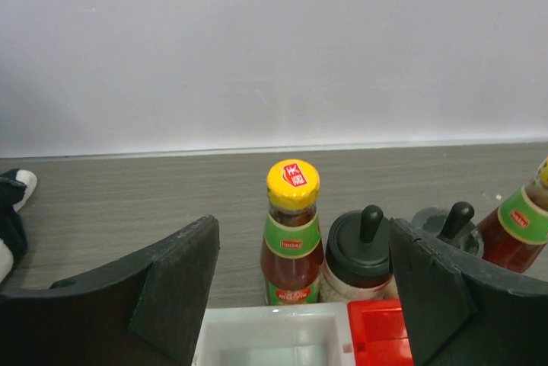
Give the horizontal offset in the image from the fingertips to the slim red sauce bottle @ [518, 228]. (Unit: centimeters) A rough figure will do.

Right 16 centimeters

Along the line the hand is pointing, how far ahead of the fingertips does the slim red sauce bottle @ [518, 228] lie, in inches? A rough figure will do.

Approximately 2 inches

